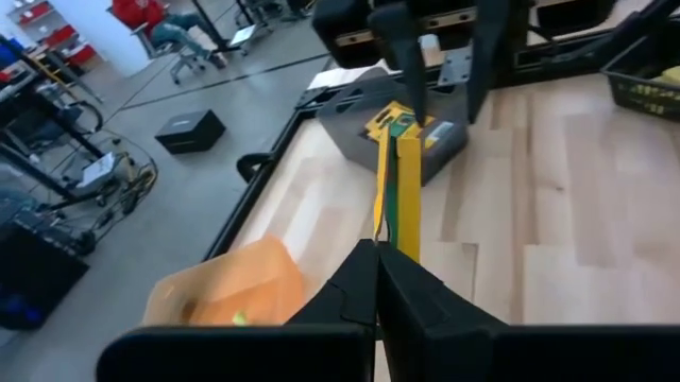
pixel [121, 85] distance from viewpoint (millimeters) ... 4957
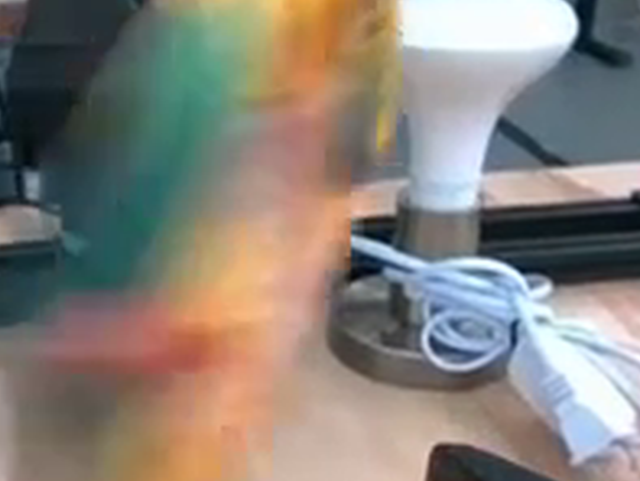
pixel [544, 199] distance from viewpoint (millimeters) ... 733
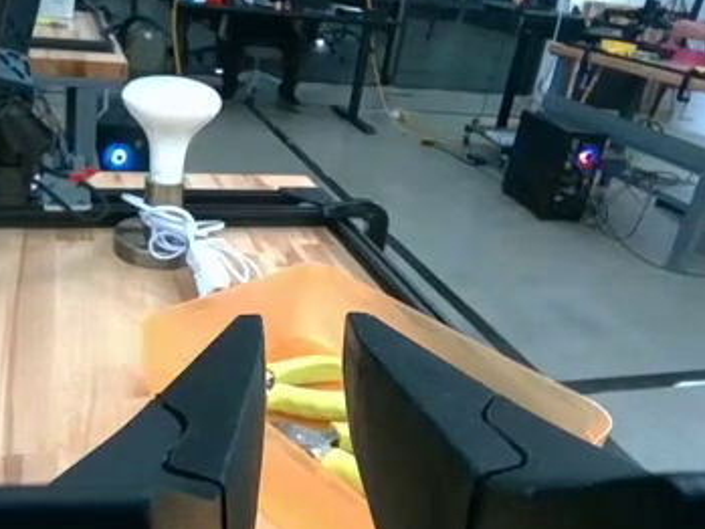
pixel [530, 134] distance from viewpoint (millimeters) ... 3604
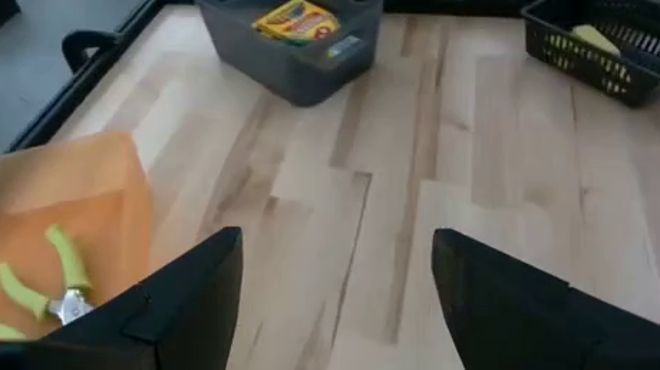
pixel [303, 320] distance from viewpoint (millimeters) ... 349
